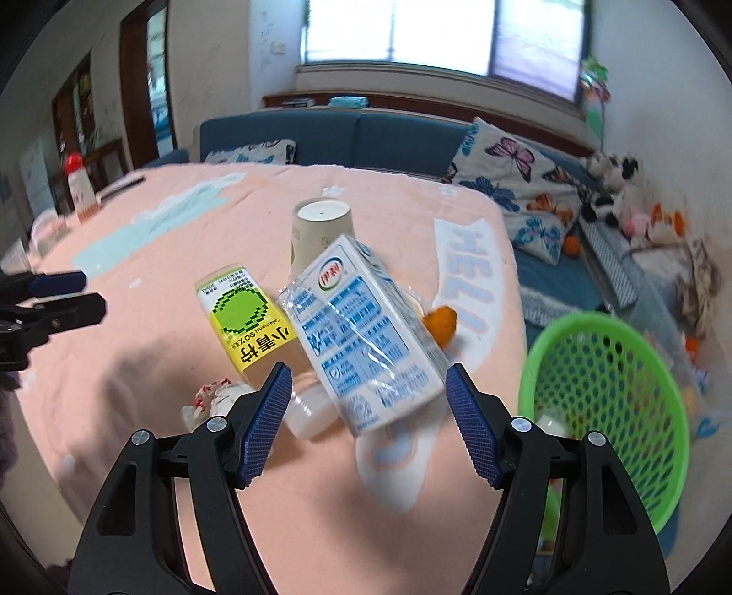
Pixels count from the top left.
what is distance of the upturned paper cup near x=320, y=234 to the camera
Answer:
The depth is 23.0 cm.
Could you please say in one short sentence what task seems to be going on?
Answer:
The robot seems to be clearing items off the table into a basket.
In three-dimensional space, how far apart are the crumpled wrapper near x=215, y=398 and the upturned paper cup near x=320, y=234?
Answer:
Somewhere around 15.1 cm.
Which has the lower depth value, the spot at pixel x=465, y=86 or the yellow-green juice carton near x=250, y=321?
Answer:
The yellow-green juice carton near x=250, y=321 is in front.
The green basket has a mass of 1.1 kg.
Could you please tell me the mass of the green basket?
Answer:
1.1 kg
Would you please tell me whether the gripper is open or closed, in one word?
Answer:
Open
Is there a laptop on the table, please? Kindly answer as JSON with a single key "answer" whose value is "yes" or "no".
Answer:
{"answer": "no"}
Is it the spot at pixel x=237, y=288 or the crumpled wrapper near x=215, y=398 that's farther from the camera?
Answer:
It would be the spot at pixel x=237, y=288.
